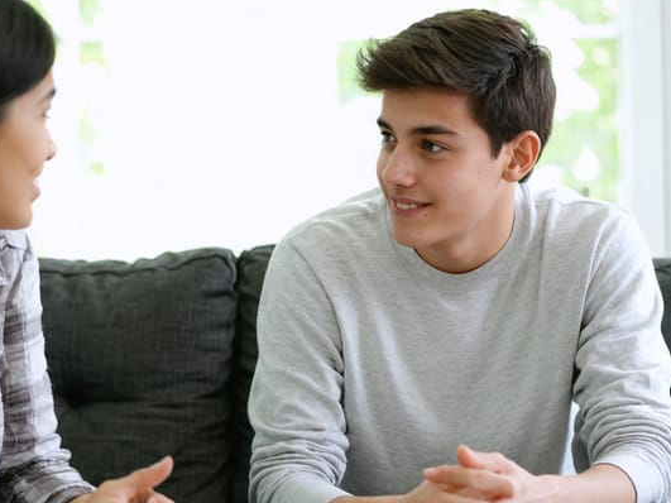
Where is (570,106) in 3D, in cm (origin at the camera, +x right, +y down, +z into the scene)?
(57, -35, 295)

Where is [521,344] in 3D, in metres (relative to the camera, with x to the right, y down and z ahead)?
(0.28, 0.14, 1.81)

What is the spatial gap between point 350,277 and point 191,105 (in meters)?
1.19

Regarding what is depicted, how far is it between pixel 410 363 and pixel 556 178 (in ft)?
4.15

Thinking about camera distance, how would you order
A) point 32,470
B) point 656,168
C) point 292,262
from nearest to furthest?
1. point 32,470
2. point 292,262
3. point 656,168

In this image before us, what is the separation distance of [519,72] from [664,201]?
44.1 inches

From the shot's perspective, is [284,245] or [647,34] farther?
[647,34]

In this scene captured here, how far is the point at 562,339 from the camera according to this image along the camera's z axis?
1.79m

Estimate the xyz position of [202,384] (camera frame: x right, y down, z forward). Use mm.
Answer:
(-234, 236, 2111)

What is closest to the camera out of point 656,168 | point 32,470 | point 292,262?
point 32,470

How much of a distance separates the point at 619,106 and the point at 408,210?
1314 mm

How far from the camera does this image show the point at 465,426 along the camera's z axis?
1.79 m

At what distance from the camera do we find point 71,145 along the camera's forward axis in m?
2.89

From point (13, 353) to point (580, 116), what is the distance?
1.79 metres

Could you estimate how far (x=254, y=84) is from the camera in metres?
2.89

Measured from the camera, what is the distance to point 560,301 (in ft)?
5.92

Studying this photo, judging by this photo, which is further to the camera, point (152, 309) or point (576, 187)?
point (576, 187)

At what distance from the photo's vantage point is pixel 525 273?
6.07 ft

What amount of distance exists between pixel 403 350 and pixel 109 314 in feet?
1.98

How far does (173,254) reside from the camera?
2.25 metres

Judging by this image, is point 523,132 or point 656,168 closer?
point 523,132

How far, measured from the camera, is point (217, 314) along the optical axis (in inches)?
84.7

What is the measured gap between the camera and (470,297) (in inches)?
72.2
